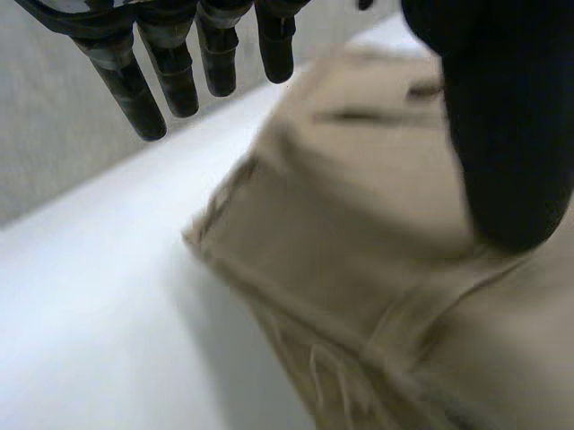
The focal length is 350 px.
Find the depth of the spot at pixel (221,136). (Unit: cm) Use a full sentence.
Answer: The spot at pixel (221,136) sits 52.8 centimeters from the camera.
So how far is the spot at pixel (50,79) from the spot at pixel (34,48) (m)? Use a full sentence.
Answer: The spot at pixel (50,79) and the spot at pixel (34,48) are 0.039 meters apart.
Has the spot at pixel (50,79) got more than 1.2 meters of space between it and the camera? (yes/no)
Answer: no
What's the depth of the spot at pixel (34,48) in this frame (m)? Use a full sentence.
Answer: The spot at pixel (34,48) sits 0.469 meters from the camera.
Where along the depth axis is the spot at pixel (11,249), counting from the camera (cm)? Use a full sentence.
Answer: From the lens, the spot at pixel (11,249) is about 44.2 centimeters away.
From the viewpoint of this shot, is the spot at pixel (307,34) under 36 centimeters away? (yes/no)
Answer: no
